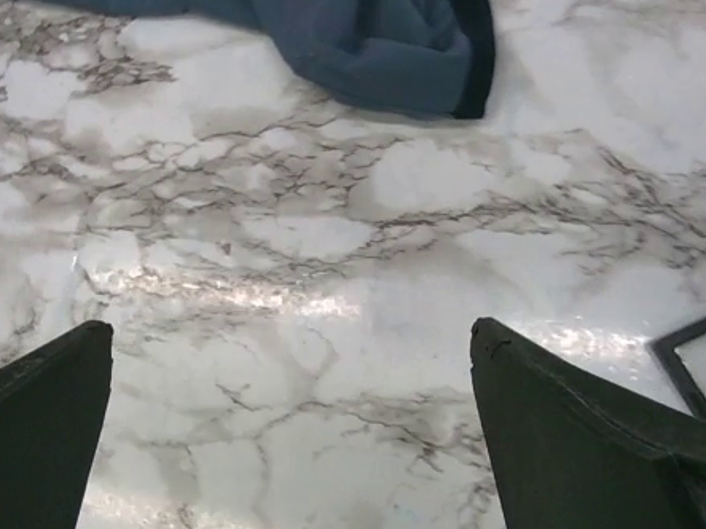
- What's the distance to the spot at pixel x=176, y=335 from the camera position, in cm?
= 35.9
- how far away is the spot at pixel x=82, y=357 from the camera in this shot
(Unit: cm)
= 12.6
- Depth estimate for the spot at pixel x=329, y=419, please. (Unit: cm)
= 33.8
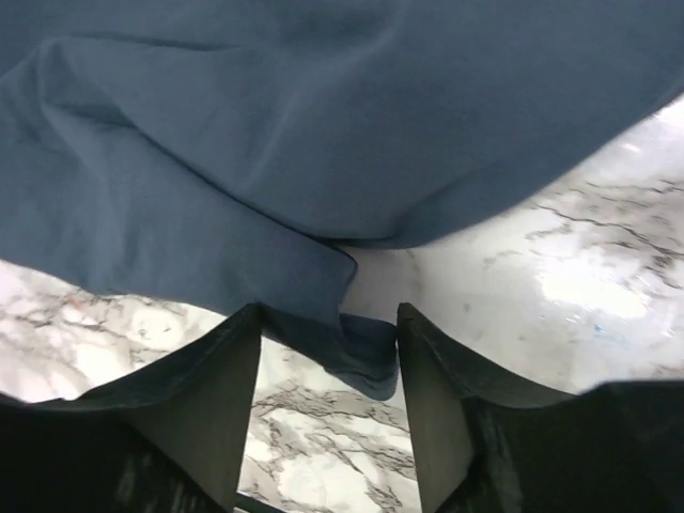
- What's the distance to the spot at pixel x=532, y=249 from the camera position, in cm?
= 16.1
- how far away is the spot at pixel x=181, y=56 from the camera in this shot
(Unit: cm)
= 16.3
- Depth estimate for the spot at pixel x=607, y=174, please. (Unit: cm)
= 14.6
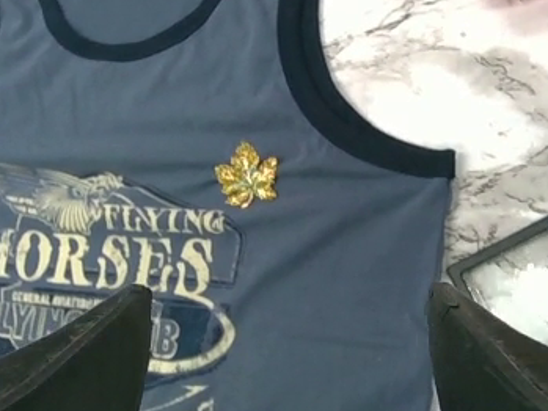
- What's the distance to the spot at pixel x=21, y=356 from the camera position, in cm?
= 10.1
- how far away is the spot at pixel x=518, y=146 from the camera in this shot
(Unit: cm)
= 34.9
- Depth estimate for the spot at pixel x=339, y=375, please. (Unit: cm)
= 35.7
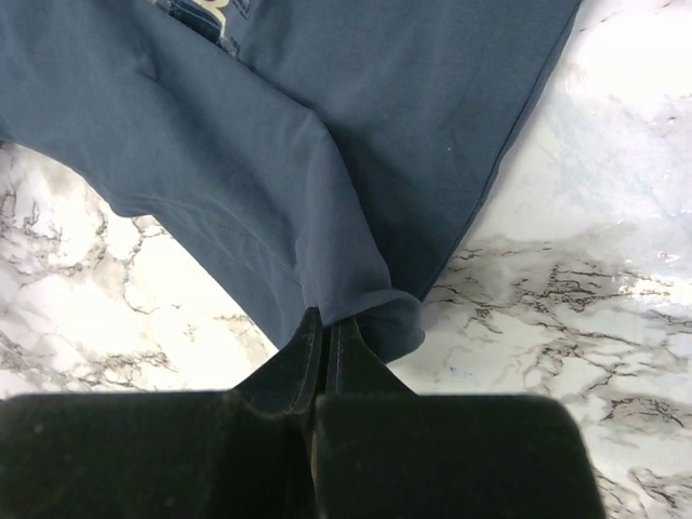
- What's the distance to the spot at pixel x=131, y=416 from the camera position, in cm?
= 3.3
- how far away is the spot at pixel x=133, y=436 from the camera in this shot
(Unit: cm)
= 3.2
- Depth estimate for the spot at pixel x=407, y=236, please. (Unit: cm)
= 18.7
